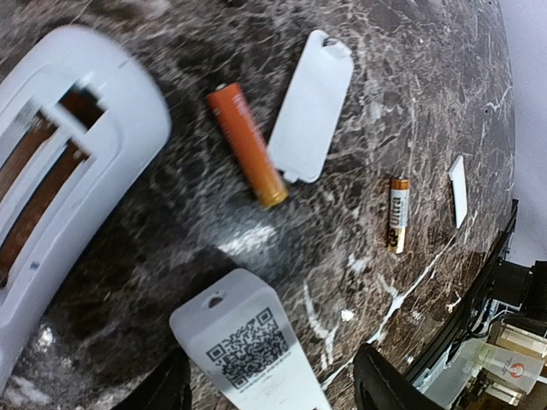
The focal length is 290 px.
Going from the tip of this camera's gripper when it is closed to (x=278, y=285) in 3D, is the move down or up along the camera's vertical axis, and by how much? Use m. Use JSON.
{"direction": "up", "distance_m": 0.021}

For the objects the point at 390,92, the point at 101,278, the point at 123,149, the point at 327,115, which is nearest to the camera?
the point at 123,149

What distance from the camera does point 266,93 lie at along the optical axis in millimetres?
100

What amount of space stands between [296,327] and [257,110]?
0.099m

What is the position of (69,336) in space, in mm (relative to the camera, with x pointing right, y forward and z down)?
(-65, 76, 43)

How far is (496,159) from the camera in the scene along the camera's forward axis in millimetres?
286

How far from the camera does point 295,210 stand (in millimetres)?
118

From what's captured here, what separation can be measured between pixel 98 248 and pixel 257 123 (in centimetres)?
6.7

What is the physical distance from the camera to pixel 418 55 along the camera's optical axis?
15.1cm

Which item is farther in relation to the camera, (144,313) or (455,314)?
(455,314)

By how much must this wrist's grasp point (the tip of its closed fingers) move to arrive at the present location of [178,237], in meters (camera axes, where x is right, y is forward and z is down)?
(-0.031, 0.000, -0.044)

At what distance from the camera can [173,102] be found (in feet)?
0.274

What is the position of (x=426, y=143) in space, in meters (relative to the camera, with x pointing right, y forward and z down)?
(0.104, 0.169, -0.041)

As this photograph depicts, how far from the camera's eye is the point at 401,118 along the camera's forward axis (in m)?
0.148

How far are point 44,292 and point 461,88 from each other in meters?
0.286

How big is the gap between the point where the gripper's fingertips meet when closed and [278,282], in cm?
3.5

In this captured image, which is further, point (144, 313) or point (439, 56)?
point (439, 56)

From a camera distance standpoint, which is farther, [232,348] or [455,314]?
[455,314]

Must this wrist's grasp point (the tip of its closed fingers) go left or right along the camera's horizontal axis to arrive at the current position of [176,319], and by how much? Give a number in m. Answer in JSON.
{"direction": "left", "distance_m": 0.031}

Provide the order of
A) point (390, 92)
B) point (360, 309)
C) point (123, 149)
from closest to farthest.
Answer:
point (123, 149) < point (390, 92) < point (360, 309)

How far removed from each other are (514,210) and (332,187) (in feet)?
1.836

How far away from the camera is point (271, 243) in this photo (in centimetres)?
11.4

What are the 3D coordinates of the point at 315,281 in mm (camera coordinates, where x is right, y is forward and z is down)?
(23, 133, 35)

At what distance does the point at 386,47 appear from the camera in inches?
5.23

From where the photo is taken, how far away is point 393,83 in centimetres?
14.0

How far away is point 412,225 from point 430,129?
6.5 cm

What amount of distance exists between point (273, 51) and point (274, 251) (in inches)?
3.03
